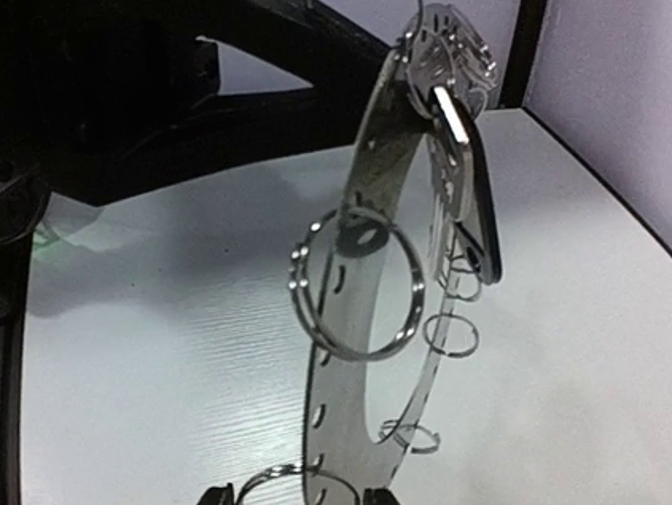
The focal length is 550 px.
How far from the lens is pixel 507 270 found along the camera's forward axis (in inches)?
21.38

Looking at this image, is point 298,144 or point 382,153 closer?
point 382,153

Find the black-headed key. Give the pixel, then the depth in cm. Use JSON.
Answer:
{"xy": [476, 201], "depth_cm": 9.7}

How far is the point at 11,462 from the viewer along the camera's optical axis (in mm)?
345

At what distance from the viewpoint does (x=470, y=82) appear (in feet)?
0.38

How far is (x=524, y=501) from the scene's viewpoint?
364mm

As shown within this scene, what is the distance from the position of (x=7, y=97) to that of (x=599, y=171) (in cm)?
78.1

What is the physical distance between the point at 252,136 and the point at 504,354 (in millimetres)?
404

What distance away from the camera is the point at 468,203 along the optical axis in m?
0.10

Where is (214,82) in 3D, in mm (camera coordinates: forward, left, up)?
(152, 36, 50)

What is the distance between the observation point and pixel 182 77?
12.9 centimetres

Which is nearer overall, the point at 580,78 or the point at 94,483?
the point at 94,483

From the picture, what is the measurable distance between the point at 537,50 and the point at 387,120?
83.3 centimetres

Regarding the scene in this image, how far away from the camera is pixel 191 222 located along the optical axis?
1.842ft

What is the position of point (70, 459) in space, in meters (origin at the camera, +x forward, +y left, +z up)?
(0.356, 0.196, -0.158)

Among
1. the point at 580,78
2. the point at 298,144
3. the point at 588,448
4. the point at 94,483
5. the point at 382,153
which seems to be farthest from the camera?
the point at 580,78

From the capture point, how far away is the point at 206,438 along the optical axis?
385mm

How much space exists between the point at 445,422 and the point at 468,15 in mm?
597
